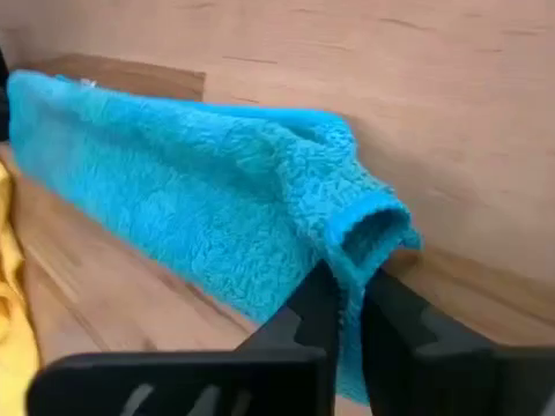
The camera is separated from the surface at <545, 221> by 0.08 m.
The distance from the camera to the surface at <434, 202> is 0.10 m.
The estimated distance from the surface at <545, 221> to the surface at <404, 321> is 0.05 m.
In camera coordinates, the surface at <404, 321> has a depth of 0.07 m.
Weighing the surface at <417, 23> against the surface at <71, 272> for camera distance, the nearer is the surface at <417, 23>.
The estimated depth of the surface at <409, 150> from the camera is 0.10 m.
